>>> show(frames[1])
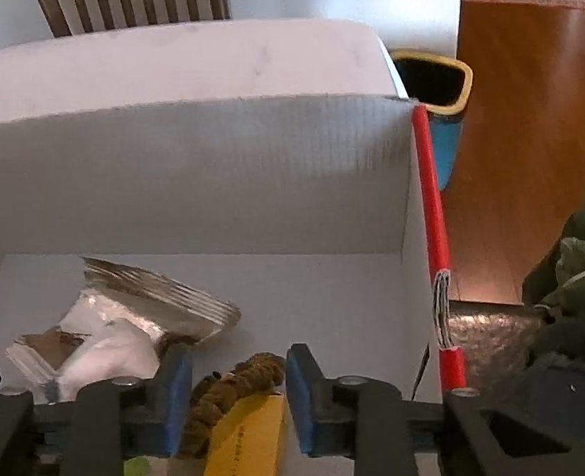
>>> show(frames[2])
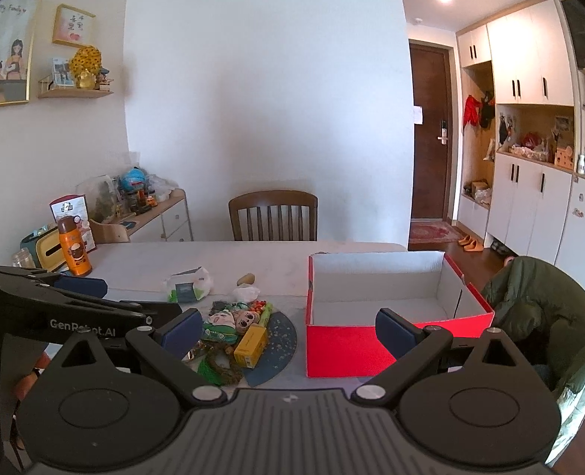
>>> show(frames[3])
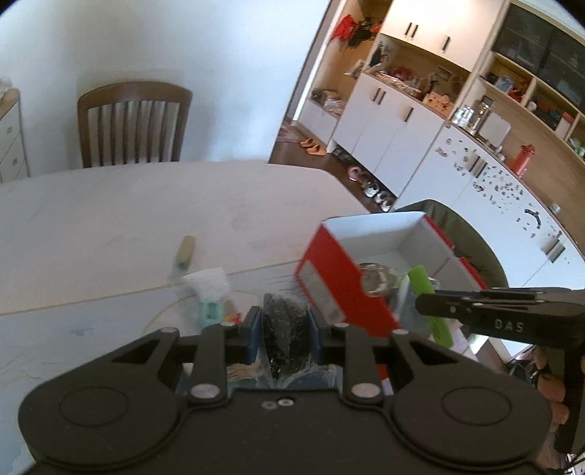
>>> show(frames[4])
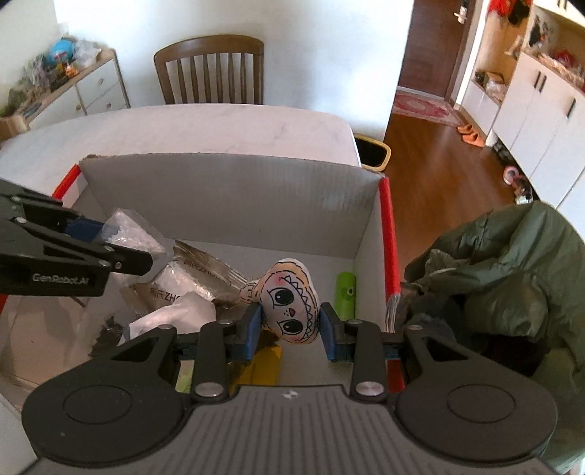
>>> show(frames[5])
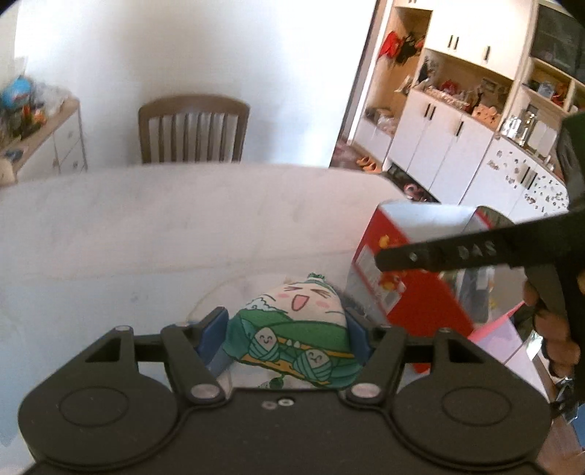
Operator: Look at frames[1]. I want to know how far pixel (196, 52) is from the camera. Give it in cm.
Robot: about 47.6 cm
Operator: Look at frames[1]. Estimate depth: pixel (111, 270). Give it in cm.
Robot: about 26.5 cm
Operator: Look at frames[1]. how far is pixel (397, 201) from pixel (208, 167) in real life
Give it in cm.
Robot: about 10.0 cm
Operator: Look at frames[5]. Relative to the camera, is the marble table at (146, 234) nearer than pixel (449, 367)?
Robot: no
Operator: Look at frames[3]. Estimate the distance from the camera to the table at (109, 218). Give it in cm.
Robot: about 36.3 cm
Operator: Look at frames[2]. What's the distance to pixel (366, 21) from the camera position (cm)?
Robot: about 110.7 cm
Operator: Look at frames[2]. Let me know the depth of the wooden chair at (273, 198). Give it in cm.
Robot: about 140.1 cm
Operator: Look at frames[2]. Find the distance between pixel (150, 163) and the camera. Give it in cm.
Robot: about 146.1 cm
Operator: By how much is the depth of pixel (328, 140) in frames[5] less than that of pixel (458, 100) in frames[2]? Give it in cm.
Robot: 103.2 cm
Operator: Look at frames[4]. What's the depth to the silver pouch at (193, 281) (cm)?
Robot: about 20.5 cm
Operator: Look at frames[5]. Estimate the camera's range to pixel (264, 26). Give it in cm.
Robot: about 85.3 cm
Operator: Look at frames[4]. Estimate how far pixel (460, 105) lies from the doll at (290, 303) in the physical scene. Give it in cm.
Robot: about 303.7 cm
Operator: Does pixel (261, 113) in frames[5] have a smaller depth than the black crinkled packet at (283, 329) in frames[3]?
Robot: no
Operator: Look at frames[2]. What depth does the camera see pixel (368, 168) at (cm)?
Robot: about 142.3 cm
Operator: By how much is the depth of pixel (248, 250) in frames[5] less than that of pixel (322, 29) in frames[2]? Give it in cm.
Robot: 75.0 cm
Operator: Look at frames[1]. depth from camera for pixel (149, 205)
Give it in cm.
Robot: about 28.7 cm
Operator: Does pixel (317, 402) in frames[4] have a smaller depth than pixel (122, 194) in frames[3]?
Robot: yes
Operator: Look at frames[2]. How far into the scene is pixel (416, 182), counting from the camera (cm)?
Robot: about 298.2 cm
